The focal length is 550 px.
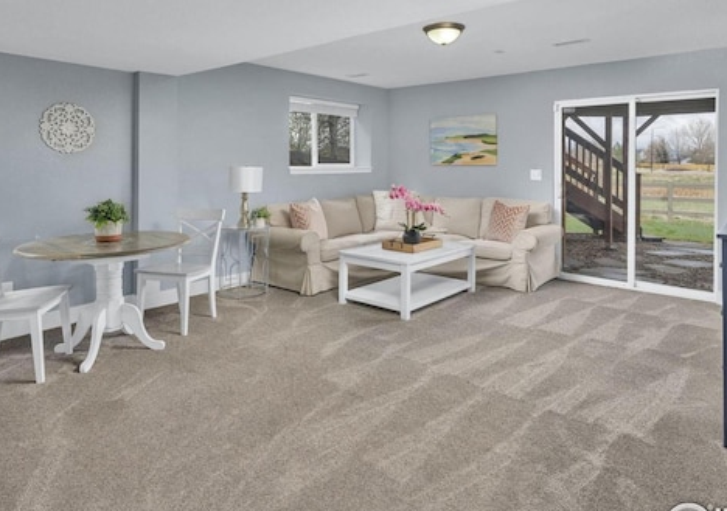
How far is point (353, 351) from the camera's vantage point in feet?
12.5

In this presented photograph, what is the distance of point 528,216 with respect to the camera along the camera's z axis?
6.13 m

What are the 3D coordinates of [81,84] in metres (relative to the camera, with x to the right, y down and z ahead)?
(-2.28, -1.38, 4.44)

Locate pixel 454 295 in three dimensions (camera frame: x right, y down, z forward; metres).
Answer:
(0.88, 0.39, 5.41)

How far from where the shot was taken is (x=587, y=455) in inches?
95.8

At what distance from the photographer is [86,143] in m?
4.50

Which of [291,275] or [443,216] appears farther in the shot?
[443,216]

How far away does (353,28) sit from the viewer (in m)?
3.41

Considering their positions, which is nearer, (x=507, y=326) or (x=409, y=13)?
(x=409, y=13)

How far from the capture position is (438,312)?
4.81 m

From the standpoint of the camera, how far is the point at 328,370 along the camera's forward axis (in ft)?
11.4

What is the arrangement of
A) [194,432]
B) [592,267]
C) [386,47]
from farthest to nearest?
[592,267] > [386,47] > [194,432]

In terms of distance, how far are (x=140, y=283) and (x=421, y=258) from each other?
235 cm

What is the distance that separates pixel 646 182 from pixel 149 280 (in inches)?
191

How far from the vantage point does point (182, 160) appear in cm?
528

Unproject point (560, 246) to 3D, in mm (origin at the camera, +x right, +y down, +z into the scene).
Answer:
(2200, -107, 6244)

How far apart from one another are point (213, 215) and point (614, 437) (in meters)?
3.57

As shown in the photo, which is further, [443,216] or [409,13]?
[443,216]

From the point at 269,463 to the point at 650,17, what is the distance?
13.0ft

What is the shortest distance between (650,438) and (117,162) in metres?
4.39

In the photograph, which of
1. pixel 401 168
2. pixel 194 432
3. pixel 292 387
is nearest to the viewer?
pixel 194 432

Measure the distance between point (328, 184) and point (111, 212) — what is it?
11.2ft

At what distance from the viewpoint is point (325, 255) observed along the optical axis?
18.2ft
